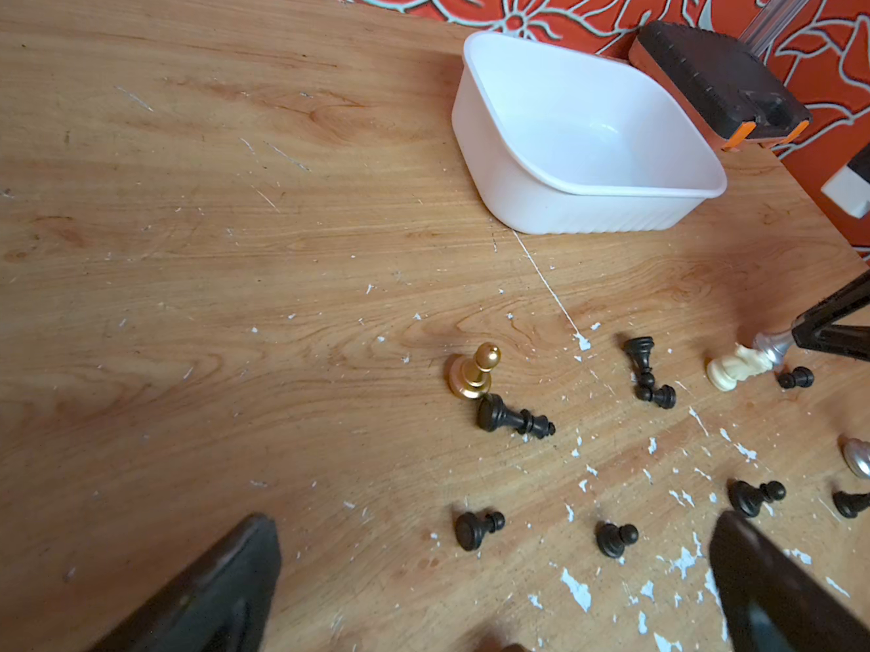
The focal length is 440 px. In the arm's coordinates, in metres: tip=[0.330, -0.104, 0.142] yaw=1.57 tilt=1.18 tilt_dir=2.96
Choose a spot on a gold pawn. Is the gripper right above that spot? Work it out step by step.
Gold pawn: at (469, 380)
Spot straight below the gripper: (375, 595)
Error right in the image ≈ 0.034 m
Error up in the image ≈ 0.094 m
Image right, in the arm's axes = (cos(yaw), sin(yaw)) = (cos(1.57), sin(1.57)) = (0.001, 1.000)
Image up, in the arm's axes = (-sin(yaw), cos(yaw)) = (-1.000, 0.001)
Move = error right × image right + error up × image up = 0.034 × (0.001, 1.000) + 0.094 × (-1.000, 0.001) = (-0.094, 0.034) m
Goal = tip + move = (0.330, -0.104) + (-0.094, 0.034) = (0.236, -0.070) m
Length of the move = √((-0.094)² + 0.034²) = 0.100 m
Lined up (within 0.02 m)? 0.100 ≥ 0.02, so no
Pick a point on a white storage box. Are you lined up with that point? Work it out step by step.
White storage box: at (587, 155)
Spot straight below the gripper: (375, 595)
Error right in the image ≈ 0.153 m
Error up in the image ≈ 0.347 m
Image right, in the arm's axes = (cos(yaw), sin(yaw)) = (cos(1.57), sin(1.57)) = (0.001, 1.000)
Image up, in the arm's axes = (-sin(yaw), cos(yaw)) = (-1.000, 0.001)
Move = error right × image right + error up × image up = 0.153 × (0.001, 1.000) + 0.347 × (-1.000, 0.001) = (-0.347, 0.153) m
Goal = tip + move = (0.330, -0.104) + (-0.347, 0.153) = (-0.017, 0.049) m
Length of the move = √((-0.347)² + 0.153²) = 0.379 m
Lined up (within 0.02 m)? 0.379 ≥ 0.02, so no
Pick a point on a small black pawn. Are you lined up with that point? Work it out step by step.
Small black pawn: at (613, 535)
Spot straight below the gripper: (375, 595)
Error right in the image ≈ 0.121 m
Error up in the image ≈ 0.028 m
Image right, in the arm's axes = (cos(yaw), sin(yaw)) = (cos(1.57), sin(1.57)) = (0.001, 1.000)
Image up, in the arm's axes = (-sin(yaw), cos(yaw)) = (-1.000, 0.001)
Move = error right × image right + error up × image up = 0.121 × (0.001, 1.000) + 0.028 × (-1.000, 0.001) = (-0.028, 0.121) m
Goal = tip + move = (0.330, -0.104) + (-0.028, 0.121) = (0.302, 0.017) m
Length of the move = √((-0.028)² + 0.121²) = 0.124 m
Lined up (within 0.02 m)? 0.124 ≥ 0.02, so no
